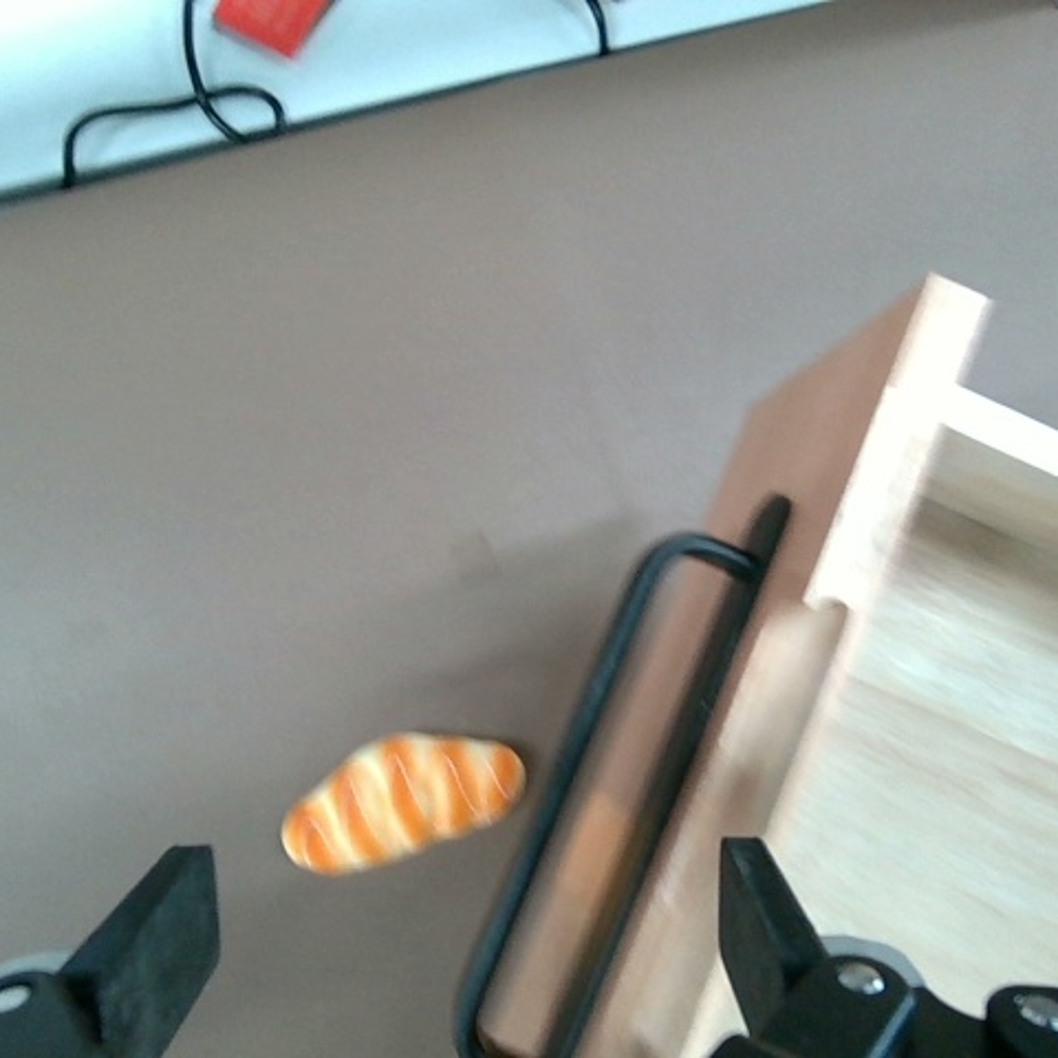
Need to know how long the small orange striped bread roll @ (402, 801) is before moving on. 13.4 cm.
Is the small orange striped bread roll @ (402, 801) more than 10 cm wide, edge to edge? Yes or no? No.
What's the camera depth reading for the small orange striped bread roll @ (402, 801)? 45.4 cm.
